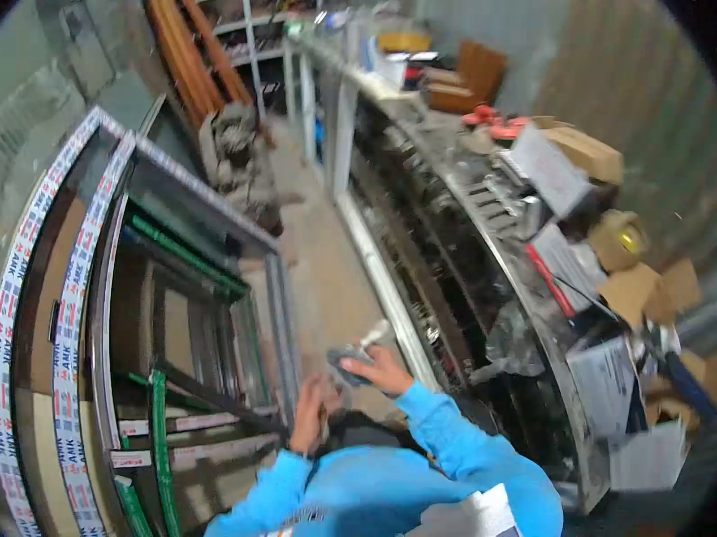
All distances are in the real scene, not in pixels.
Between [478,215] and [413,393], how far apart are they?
1.464ft

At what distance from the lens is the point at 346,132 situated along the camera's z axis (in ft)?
4.43

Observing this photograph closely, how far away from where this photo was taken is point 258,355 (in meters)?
1.32

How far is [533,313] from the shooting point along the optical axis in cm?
52.3

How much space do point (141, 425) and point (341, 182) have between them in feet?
5.28

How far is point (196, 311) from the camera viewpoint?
147.5cm

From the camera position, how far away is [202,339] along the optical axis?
55.46 inches

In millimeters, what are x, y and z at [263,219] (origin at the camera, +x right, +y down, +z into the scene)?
(-509, -267, 1406)

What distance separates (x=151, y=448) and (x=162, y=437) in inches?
1.75

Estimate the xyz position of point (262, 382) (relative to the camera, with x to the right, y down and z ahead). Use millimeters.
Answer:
(-472, 570, 1233)

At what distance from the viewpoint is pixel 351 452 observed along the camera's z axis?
52.1 centimetres

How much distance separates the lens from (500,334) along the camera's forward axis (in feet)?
2.29

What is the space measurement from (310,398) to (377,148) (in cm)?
114.9

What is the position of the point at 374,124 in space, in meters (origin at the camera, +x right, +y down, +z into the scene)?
(0.084, -0.688, 1.194)

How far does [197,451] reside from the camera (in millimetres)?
547

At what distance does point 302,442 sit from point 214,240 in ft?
3.42

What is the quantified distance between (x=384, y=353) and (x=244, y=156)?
1161 mm

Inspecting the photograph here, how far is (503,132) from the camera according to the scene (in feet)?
2.19
